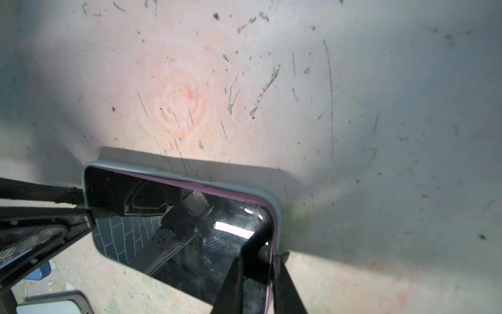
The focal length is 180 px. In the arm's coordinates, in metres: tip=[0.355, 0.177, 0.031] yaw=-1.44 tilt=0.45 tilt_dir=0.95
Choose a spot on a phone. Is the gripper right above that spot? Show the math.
Phone: at (178, 227)
Going straight down, the gripper lands at: (259, 253)
Gap right in the picture: about -0.059 m
Gap up in the picture: about 0.006 m
Picture right, in the arm's axes = (cos(yaw), sin(yaw)) = (cos(-1.44), sin(-1.44)) = (0.130, -0.991)
Picture up, in the arm's axes = (-sin(yaw), cos(yaw)) = (0.991, 0.130)
Move = gap right * picture right + gap up * picture up = -0.059 * (0.130, -0.991) + 0.006 * (0.991, 0.130) = (-0.002, 0.059) m
Goal = tip + move = (0.355, 0.177) + (-0.002, 0.059) = (0.353, 0.236) m
Distance to move = sqrt((-0.002)^2 + 0.059^2) = 0.059 m
Lined up (within 0.02 m)? 0.059 >= 0.02, so no
